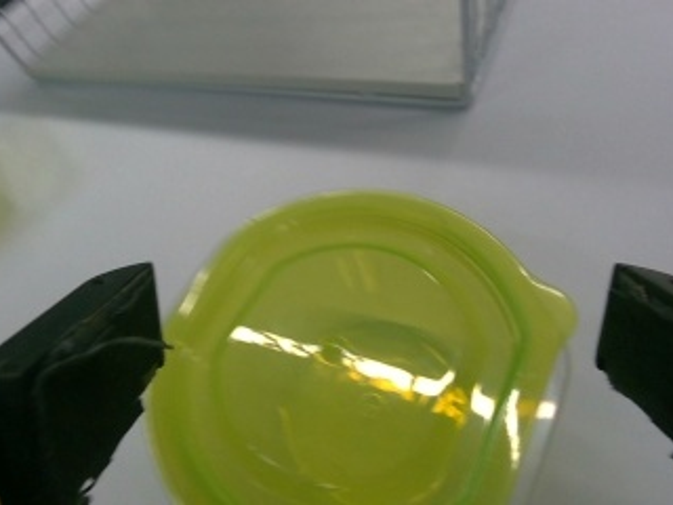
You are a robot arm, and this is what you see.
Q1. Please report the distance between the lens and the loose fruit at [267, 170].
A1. loose fruit not found

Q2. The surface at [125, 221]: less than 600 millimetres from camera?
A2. yes

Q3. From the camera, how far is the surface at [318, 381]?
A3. ~160 millimetres

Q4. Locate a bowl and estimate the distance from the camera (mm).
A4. [356, 358], 163 millimetres

